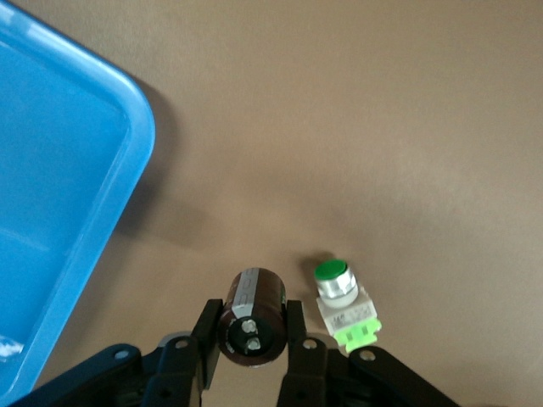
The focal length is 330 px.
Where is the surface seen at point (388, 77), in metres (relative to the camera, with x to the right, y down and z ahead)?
(0.077, -0.088, 0.221)

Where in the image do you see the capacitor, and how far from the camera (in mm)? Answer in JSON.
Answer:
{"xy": [252, 315], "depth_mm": 137}

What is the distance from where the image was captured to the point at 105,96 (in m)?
0.21

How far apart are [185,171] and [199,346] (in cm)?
13.4

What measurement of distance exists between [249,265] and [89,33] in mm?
185

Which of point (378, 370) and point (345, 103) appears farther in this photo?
point (345, 103)

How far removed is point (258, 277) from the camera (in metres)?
0.17

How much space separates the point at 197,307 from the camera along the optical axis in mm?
254

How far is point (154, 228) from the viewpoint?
235 mm

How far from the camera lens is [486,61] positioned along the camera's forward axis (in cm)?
22.3

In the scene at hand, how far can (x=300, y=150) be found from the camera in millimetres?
229

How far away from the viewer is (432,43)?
217 mm

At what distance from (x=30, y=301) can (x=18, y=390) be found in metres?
0.06

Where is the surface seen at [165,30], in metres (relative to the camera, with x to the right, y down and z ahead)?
(-0.068, -0.110, 0.203)

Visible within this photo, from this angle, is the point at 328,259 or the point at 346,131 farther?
the point at 328,259

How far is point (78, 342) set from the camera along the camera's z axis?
0.25 metres

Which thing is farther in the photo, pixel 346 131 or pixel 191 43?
pixel 346 131

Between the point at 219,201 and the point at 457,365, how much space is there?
25.3cm
